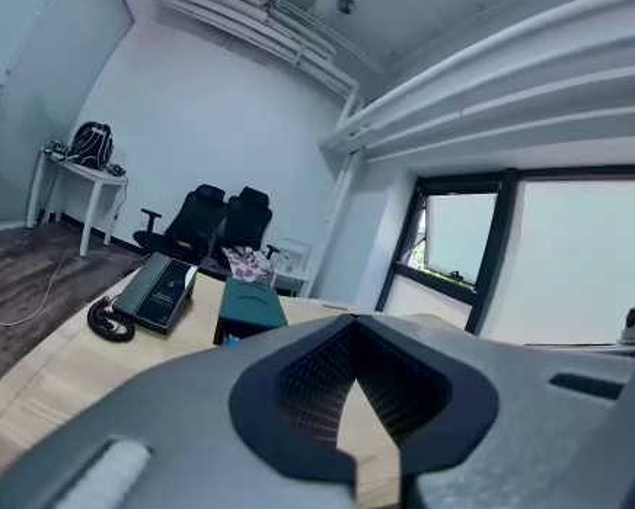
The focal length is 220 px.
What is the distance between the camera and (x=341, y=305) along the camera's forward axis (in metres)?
0.979

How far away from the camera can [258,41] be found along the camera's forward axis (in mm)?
1786

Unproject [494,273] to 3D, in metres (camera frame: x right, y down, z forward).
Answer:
(1.074, 0.165, 1.110)

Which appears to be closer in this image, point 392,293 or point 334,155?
point 392,293

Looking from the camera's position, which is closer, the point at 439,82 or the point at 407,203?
the point at 439,82

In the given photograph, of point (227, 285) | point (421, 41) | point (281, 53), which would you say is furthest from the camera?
point (281, 53)

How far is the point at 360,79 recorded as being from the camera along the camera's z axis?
2251 mm

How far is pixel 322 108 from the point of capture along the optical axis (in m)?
2.532

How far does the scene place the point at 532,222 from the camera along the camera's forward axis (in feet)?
3.179

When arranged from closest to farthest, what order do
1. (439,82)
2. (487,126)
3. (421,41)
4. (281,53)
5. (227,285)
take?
(227,285), (439,82), (487,126), (421,41), (281,53)

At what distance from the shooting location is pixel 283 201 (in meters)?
2.674

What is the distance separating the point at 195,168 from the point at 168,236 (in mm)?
807

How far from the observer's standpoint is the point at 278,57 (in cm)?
217.0

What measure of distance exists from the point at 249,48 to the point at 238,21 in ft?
1.480

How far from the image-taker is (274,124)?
240.1 centimetres

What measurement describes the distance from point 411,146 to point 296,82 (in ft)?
5.965

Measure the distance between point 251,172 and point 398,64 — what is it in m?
2.271

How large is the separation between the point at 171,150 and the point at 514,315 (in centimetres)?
336.9

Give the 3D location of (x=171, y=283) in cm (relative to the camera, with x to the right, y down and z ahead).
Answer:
(-33.4, 7.6, 48.2)

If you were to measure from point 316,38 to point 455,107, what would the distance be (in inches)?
77.25

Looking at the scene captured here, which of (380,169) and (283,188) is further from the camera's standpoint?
(283,188)

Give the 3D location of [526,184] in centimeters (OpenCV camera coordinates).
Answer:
(136.1, -40.3, 99.5)

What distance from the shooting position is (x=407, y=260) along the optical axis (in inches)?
80.13
